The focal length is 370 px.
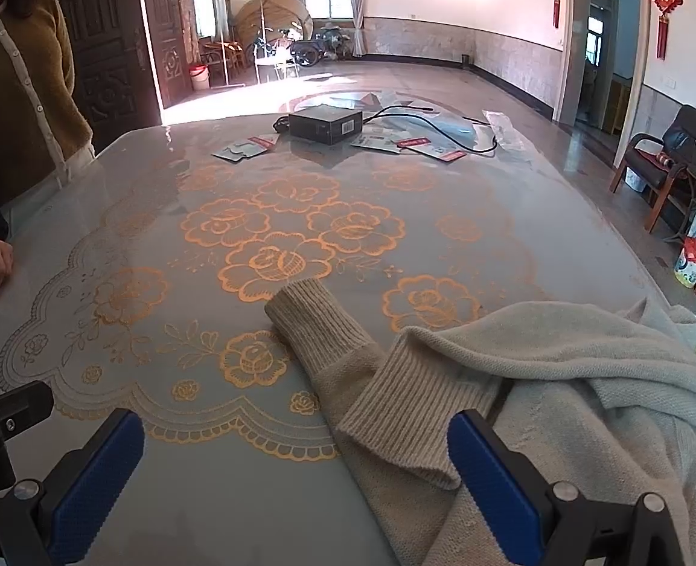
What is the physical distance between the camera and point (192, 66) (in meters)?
4.557

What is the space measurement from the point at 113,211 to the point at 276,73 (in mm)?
5634

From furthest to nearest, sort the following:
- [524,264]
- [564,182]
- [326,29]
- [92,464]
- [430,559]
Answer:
[326,29], [564,182], [524,264], [430,559], [92,464]

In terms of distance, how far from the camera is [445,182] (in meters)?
0.525

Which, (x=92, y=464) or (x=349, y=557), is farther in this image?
(x=349, y=557)

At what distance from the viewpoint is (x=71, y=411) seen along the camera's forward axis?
22.8 cm

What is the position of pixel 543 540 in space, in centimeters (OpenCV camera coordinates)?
(4.4, 5.3, 5.6)

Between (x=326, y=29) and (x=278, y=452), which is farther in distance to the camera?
(x=326, y=29)

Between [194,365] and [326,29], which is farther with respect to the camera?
[326,29]

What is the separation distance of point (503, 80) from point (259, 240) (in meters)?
6.829

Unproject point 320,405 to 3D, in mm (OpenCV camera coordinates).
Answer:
(-18, 87, 253)

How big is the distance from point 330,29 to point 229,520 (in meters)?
7.788

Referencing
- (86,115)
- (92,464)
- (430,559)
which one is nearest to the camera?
(92,464)

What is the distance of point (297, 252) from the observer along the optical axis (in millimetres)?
387

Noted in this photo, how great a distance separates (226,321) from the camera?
0.311 m

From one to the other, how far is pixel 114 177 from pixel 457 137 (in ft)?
2.122

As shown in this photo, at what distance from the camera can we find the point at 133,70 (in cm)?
240.9

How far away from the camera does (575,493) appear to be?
0.213ft

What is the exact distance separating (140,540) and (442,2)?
799.7 cm

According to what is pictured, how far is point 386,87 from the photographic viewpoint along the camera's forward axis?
4629mm

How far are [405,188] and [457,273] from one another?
0.597 feet

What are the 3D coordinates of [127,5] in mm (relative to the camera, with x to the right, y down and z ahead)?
(-1681, -2347, 2004)

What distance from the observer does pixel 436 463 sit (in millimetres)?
190
